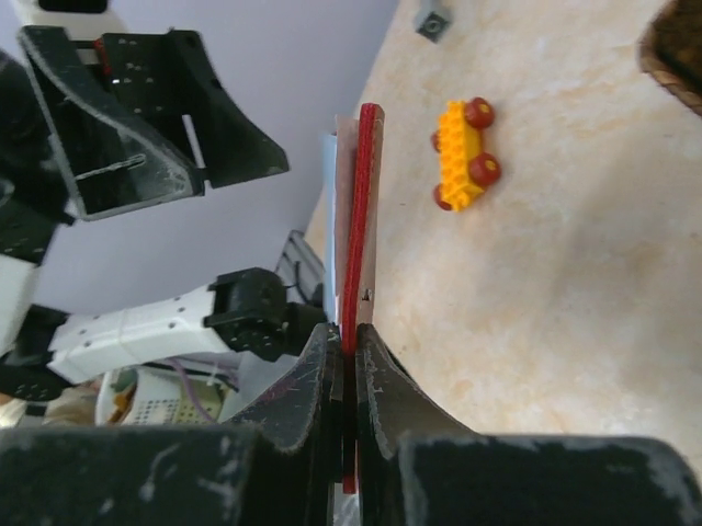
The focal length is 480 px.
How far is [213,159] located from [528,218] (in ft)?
0.77

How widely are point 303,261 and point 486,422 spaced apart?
0.46 m

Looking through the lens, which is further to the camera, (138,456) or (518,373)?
(518,373)

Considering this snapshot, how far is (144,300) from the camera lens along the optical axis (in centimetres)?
79.4

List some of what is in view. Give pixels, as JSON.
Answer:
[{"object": "card holder", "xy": [371, 208]}]

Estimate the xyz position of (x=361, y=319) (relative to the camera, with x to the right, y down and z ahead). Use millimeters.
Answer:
(3, 15, 129)

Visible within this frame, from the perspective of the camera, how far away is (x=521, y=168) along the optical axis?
1.254ft

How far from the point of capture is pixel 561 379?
29.8cm

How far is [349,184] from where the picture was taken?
11.6cm

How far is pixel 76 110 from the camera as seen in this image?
0.846 feet

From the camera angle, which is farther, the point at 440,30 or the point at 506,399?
the point at 440,30

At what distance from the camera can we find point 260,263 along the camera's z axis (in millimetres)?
838

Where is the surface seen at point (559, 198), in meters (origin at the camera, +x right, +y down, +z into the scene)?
(0.151, -0.046, 0.339)

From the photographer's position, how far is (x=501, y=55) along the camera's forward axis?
1.463 feet

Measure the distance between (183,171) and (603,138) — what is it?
0.27 metres

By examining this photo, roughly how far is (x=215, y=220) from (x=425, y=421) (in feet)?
2.47

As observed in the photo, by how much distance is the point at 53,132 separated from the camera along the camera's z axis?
252 mm

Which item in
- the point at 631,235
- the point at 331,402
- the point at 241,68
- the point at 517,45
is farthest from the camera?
the point at 241,68
